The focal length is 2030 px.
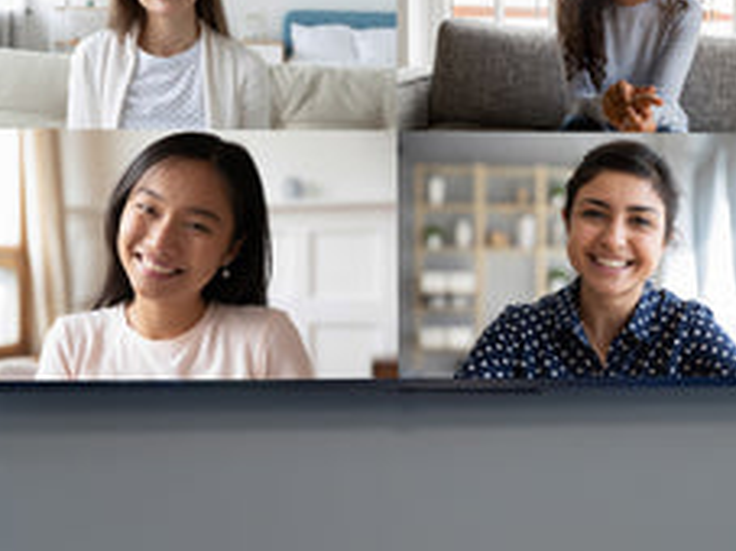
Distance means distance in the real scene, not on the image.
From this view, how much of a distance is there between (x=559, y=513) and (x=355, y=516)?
1.43ft

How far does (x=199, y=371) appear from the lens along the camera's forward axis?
13.9ft

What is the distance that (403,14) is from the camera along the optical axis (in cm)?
424

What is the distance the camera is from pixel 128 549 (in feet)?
14.1

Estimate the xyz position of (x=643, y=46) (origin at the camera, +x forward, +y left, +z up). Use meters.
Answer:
(4.25, -0.57, 0.47)

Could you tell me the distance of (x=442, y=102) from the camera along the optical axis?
4231mm

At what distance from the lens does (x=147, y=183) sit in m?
4.18

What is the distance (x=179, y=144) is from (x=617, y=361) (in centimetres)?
101

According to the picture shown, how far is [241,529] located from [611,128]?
3.75ft

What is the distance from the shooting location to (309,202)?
4200 millimetres

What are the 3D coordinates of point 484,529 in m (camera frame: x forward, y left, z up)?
(4.30, -0.25, -0.54)

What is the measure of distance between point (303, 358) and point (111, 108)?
65 centimetres

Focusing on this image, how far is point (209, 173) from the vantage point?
4197 mm

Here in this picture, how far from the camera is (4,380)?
4195 millimetres

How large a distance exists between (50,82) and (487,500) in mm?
1263

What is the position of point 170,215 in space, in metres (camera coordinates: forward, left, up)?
(4.19, 0.41, 0.12)

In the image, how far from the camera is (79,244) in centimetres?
418

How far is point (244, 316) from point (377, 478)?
451 millimetres
